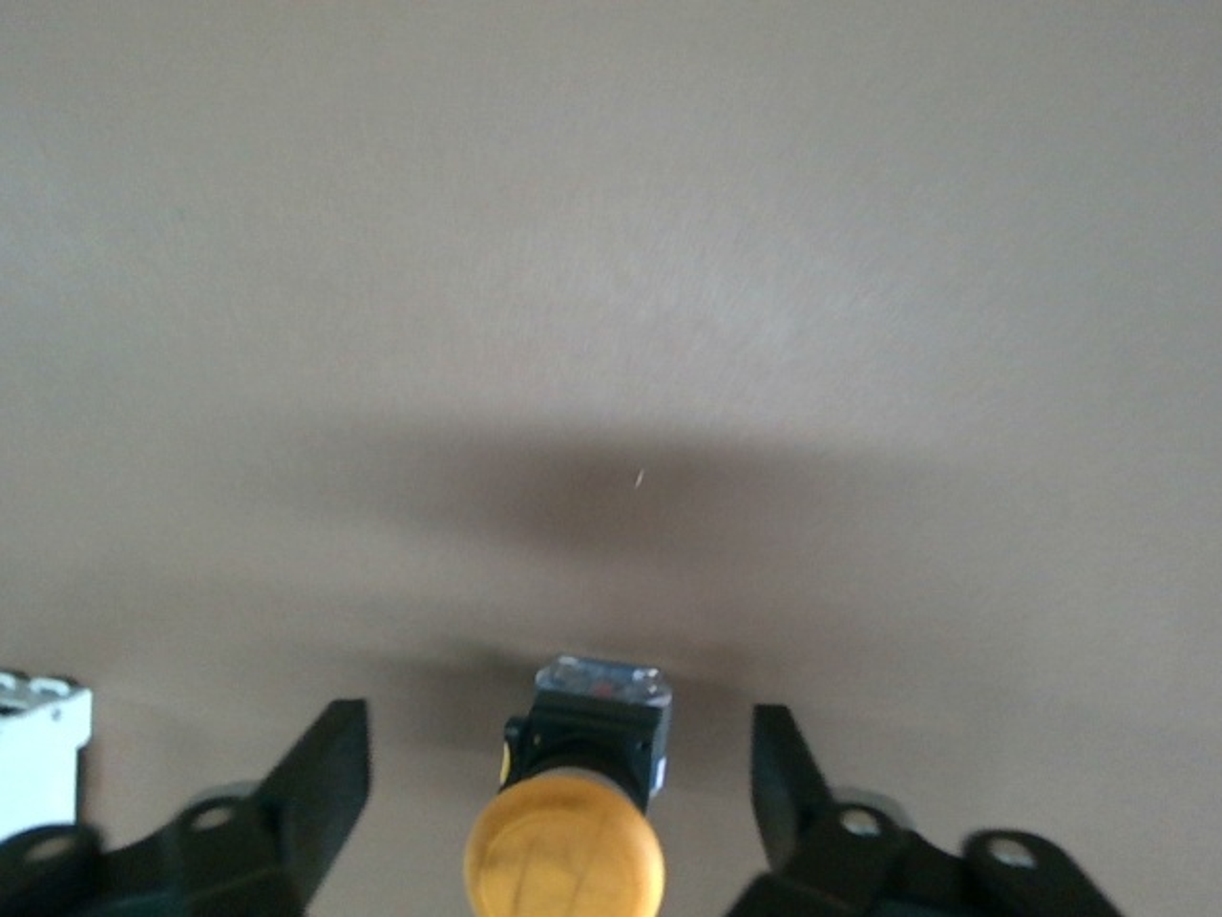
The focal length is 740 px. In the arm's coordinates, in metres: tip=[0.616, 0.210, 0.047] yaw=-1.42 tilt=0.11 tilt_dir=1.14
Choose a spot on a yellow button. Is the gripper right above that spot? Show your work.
Yellow button: pixel (562, 845)
Spot straight below the gripper: (567, 730)
Error right in the image ≈ 0.004 m
Error up in the image ≈ -0.010 m
Image right, in the arm's axes = (cos(yaw), sin(yaw)) = (cos(-1.42), sin(-1.42)) = (0.150, -0.989)
Image up, in the arm's axes = (-sin(yaw), cos(yaw)) = (0.989, 0.150)
Move = error right * image right + error up * image up = 0.004 * (0.150, -0.989) + (-0.010) * (0.989, 0.150) = (-0.009, -0.005) m
Target = tip + move = (0.616, 0.210) + (-0.009, -0.005) = (0.607, 0.205) m
Distance to move = sqrt((-0.009)^2 + (-0.005)^2) = 0.010 m
Lined up (within 0.02 m)? 0.010 < 0.02, so yes
